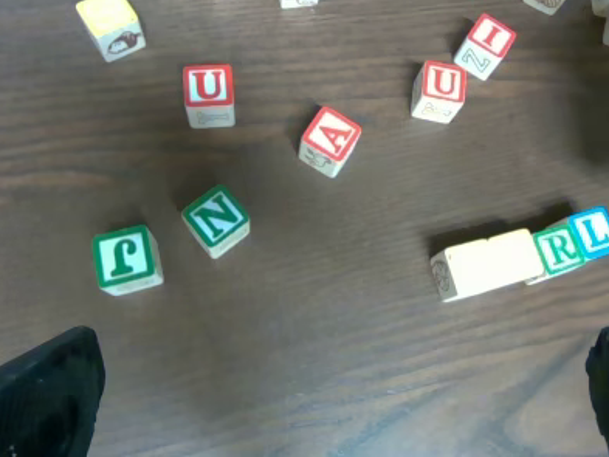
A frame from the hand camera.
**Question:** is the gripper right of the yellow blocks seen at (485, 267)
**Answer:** no

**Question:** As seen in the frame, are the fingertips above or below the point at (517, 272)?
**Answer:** below

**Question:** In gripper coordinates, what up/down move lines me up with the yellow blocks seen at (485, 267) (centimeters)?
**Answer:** down: 10.9 centimeters

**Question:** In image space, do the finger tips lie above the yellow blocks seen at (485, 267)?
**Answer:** no

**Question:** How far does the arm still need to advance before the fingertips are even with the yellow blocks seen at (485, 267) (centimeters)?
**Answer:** ~17.9 centimeters

